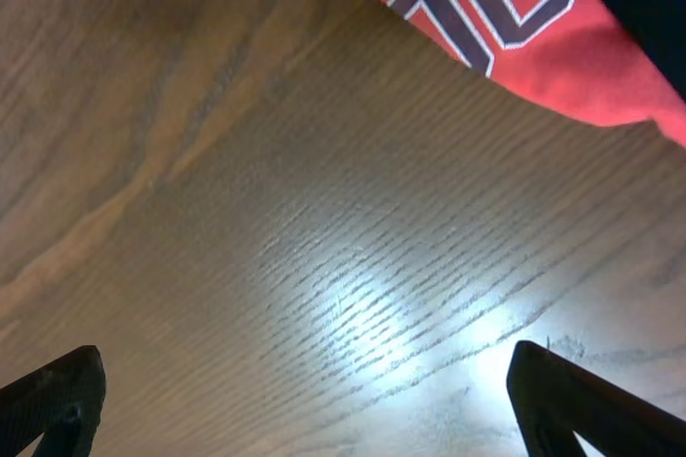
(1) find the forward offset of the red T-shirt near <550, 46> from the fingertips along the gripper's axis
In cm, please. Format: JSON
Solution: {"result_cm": 9.7}
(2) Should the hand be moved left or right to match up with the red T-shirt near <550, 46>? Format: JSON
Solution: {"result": "right"}
